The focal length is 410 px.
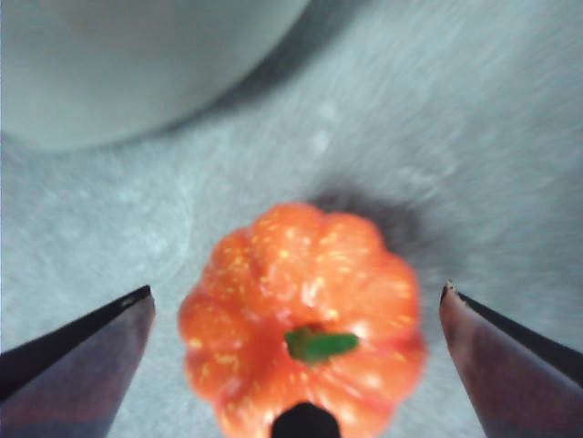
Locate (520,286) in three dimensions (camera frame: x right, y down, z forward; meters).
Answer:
(0.089, 0.028, 0.166)

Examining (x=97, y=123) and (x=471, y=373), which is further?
(x=97, y=123)

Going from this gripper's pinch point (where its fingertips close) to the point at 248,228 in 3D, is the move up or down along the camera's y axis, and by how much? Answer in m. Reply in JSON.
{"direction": "up", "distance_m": 0.022}

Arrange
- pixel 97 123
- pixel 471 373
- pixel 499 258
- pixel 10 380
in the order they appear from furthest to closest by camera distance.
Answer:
pixel 499 258
pixel 97 123
pixel 471 373
pixel 10 380

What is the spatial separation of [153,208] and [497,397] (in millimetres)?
154

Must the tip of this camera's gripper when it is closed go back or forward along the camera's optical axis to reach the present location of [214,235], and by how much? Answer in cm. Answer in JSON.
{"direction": "forward", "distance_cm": 5.2}

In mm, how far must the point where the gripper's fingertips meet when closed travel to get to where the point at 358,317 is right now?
21

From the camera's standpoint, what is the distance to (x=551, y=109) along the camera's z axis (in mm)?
170

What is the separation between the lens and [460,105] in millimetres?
175

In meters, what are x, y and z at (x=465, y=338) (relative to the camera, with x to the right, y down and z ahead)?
(0.047, 0.034, 0.117)

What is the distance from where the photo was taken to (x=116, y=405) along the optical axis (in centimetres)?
10.8

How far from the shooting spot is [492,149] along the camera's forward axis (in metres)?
0.172

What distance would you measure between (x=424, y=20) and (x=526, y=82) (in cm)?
5.1

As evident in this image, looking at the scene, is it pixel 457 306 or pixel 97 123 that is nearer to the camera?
pixel 457 306

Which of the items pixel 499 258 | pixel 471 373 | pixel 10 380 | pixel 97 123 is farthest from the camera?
pixel 499 258

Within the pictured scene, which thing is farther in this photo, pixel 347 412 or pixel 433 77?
pixel 433 77

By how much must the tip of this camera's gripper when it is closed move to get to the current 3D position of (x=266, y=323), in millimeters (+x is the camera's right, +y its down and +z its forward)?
(-10, 7, -8)

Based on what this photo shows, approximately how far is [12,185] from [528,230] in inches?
9.34

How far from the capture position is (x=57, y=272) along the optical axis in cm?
19.5

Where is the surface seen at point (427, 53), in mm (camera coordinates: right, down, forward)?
(56, -71, 179)

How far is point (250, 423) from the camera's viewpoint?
0.123 meters

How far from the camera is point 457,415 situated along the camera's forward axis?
0.166 metres

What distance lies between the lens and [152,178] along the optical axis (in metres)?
0.192

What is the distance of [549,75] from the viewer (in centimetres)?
17.1

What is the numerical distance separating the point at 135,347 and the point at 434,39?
16.7 centimetres

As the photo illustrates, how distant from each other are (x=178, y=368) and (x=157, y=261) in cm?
4.9

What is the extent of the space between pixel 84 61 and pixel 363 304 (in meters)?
0.107
